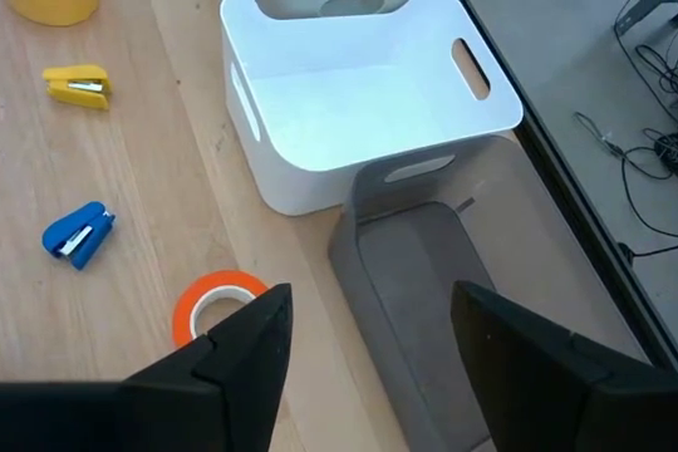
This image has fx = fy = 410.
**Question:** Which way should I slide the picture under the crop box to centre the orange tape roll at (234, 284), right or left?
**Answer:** Right

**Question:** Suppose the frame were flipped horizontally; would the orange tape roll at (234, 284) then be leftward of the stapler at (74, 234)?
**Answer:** Yes

